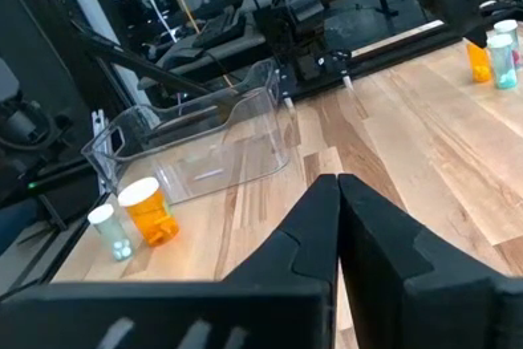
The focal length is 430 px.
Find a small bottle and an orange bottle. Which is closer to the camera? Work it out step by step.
Small bottle: pixel (506, 28), depth ≈ 54.5 cm
Orange bottle: pixel (142, 197), depth ≈ 45.2 cm
Compare the depths: 45.2 < 54.5
Closer to the camera: orange bottle
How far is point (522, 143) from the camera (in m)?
0.414
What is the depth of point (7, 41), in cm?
284.6
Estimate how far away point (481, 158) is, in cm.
41.8
